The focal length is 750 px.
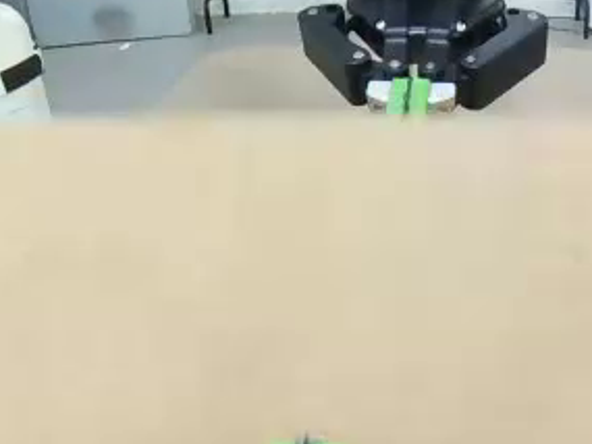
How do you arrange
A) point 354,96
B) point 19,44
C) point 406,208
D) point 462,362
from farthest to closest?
point 19,44
point 354,96
point 406,208
point 462,362

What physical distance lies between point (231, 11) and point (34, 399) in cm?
403.2

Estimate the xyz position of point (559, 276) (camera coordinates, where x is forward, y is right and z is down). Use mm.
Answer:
(180, 67, 13)

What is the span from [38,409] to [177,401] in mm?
40

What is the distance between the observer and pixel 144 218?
0.684ft

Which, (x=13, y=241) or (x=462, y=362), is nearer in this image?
(x=462, y=362)

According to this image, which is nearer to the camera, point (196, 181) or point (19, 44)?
point (196, 181)

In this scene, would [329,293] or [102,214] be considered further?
[102,214]

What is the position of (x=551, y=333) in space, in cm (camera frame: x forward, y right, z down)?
(17.3, 6.3, 2.6)

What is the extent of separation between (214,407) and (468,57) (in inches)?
8.80

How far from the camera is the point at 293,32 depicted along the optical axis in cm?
369.4

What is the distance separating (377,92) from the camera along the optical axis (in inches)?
13.06

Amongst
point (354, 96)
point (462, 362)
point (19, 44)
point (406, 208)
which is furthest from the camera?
point (19, 44)

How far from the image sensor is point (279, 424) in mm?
173

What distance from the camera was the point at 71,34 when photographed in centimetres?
386.8

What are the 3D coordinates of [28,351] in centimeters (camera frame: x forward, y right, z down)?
(19.4, -7.4, 3.5)

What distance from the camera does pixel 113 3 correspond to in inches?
148.05

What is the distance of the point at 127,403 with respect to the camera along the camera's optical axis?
0.18 meters

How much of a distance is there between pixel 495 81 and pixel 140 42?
3.75 metres

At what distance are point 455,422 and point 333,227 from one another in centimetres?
6.1

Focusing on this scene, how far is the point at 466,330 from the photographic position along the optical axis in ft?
0.58

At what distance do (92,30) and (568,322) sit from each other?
4001 mm

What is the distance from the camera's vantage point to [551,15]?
11.769 ft
